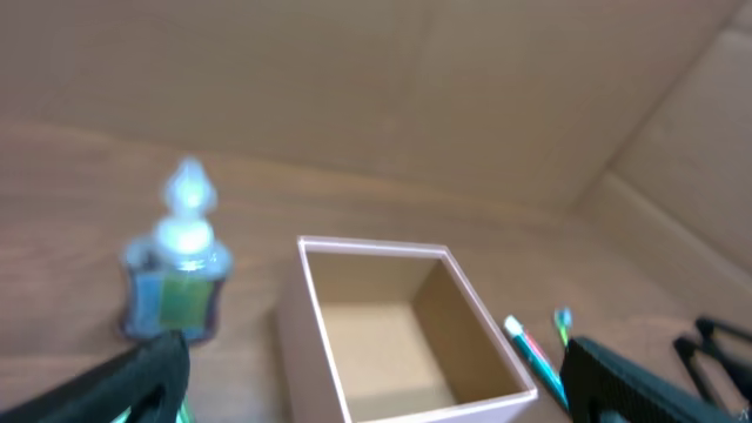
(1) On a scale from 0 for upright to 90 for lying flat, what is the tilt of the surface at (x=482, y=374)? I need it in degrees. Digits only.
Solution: 1
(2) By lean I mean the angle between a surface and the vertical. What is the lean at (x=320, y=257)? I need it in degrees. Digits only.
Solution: 2
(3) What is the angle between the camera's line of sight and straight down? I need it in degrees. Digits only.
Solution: 58
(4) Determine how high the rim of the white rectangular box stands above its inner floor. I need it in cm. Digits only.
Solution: 10.2
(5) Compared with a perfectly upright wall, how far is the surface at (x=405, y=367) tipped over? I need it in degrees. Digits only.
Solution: 90
